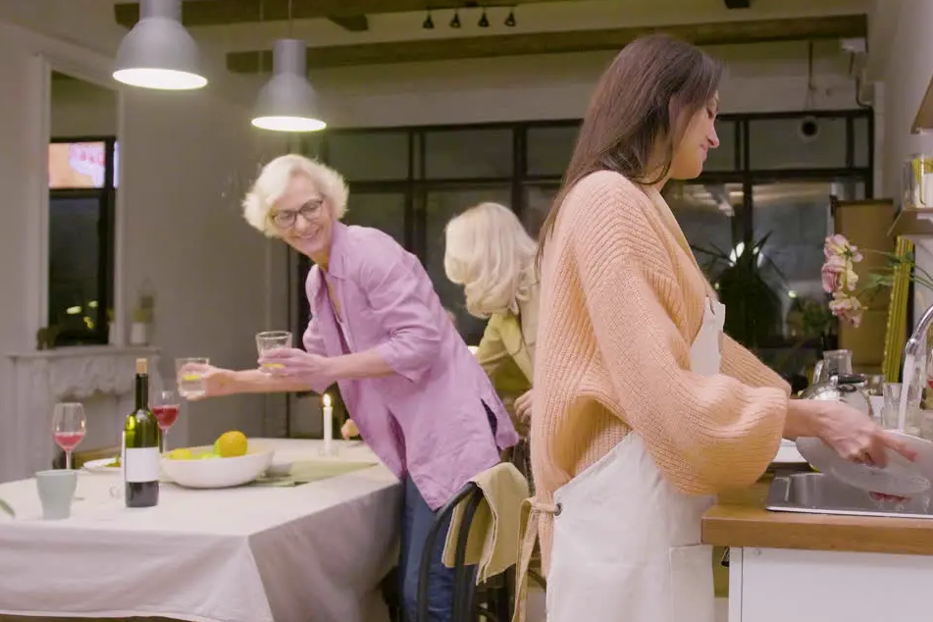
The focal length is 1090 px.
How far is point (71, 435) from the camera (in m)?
2.480
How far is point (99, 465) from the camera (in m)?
3.071
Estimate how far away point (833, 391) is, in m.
2.414
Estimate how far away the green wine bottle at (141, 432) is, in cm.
239.3
